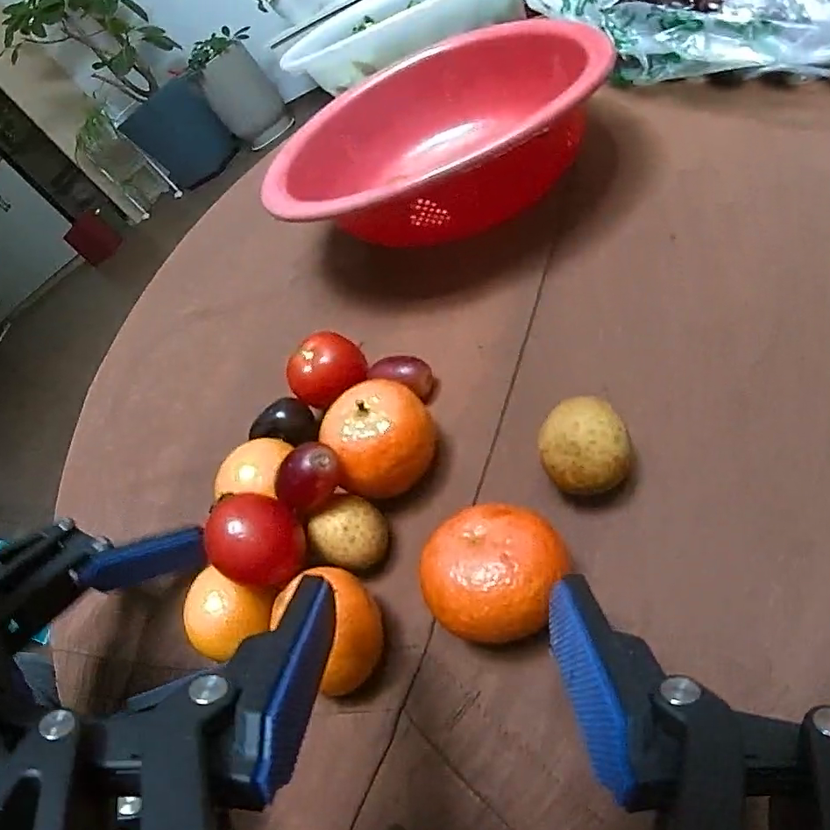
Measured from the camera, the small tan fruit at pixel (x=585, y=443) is 13.4 cm away.
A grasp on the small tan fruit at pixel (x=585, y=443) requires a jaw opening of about 2.4 cm.
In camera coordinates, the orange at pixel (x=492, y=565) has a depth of 12.9 cm.
